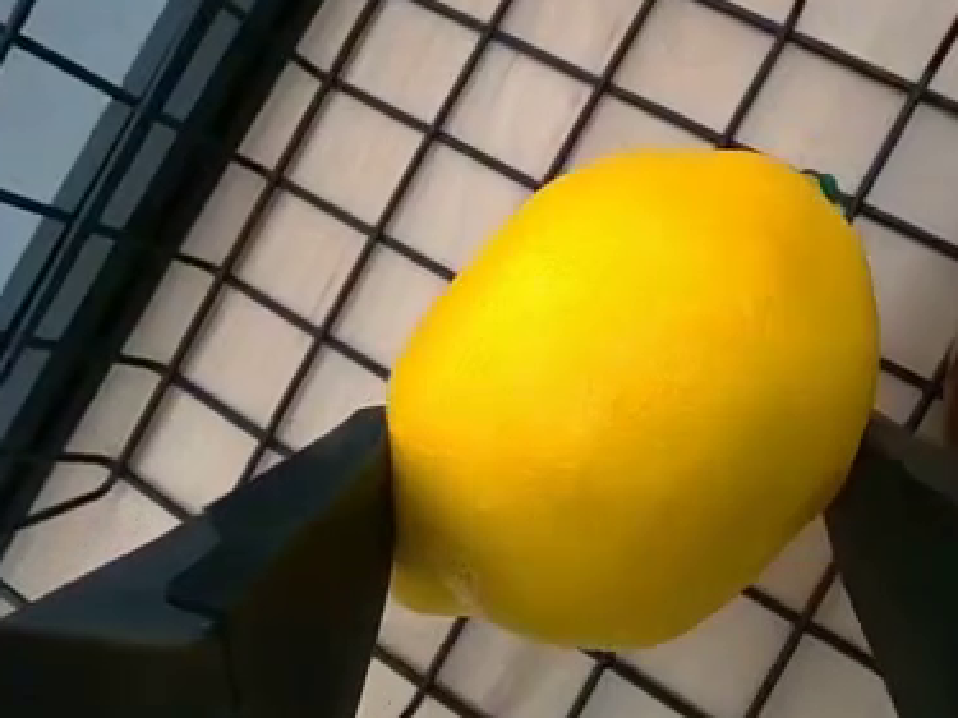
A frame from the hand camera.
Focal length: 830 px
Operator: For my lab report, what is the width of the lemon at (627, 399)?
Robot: 5.2cm
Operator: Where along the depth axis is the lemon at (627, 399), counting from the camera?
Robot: 7.8cm
